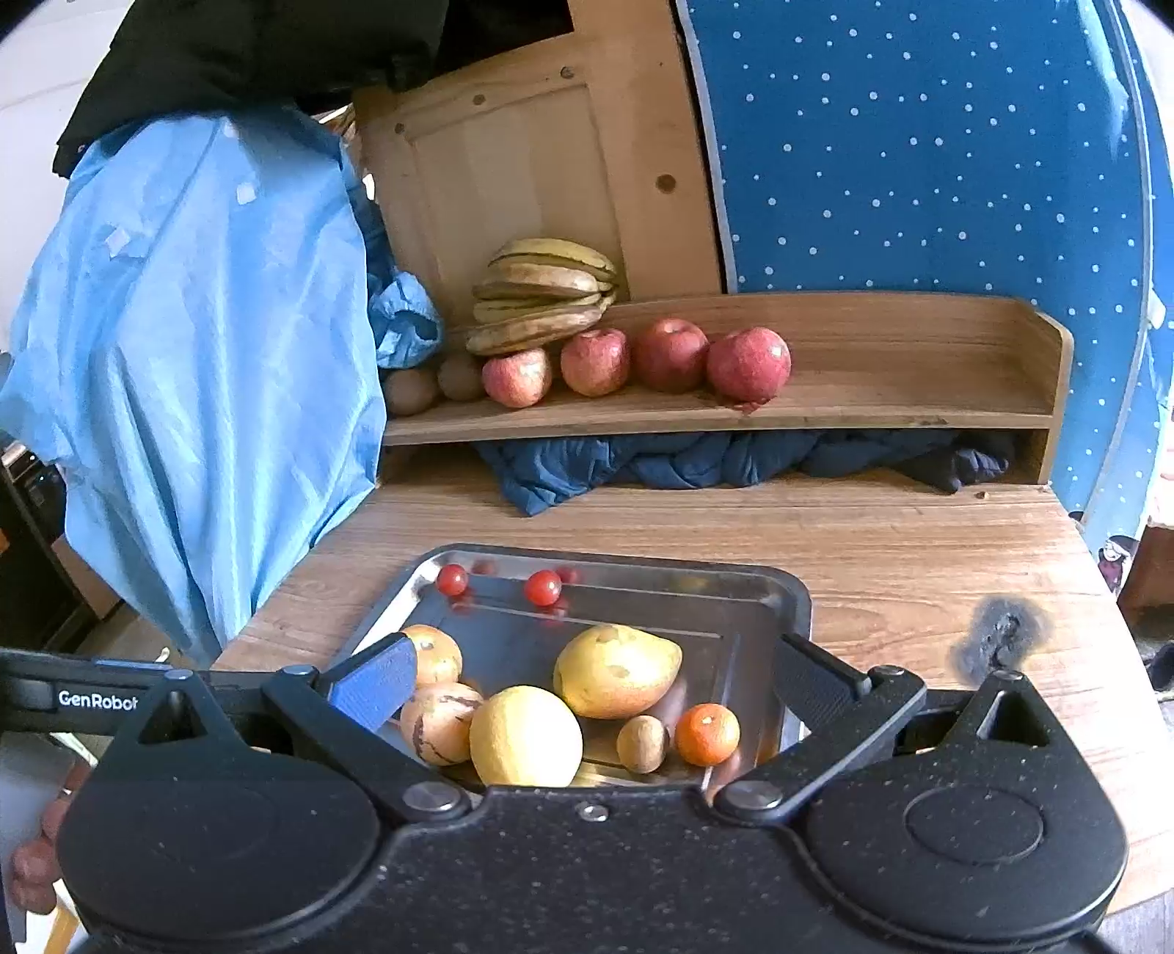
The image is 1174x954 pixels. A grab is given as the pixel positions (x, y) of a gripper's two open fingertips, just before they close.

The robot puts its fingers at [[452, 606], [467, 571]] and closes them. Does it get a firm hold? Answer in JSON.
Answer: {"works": true}

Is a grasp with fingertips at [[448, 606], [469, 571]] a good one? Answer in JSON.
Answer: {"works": true}

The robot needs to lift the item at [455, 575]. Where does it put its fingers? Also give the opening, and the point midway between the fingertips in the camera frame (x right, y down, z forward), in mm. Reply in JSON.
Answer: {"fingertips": [[426, 591], [486, 580]], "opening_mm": 49, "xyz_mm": [-105, 62, 410]}

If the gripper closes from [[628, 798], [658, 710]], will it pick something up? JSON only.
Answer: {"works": true}

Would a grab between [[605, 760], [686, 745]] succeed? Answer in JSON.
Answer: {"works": false, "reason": "blocked"}

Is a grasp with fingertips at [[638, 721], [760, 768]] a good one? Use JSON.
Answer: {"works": false, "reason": "blocked"}

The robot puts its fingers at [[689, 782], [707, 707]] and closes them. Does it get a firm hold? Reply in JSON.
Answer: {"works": true}

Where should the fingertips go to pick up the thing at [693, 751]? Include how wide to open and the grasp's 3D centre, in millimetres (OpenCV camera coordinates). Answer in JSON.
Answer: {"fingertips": [[699, 690], [712, 806]], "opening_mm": 72, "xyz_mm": [58, 123, 260]}

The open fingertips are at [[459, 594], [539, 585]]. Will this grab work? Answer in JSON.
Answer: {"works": false, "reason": "finger_hits_object"}

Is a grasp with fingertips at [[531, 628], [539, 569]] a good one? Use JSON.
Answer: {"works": false, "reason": "blocked"}

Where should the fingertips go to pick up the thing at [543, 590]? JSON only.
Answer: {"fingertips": [[502, 602], [588, 589]]}

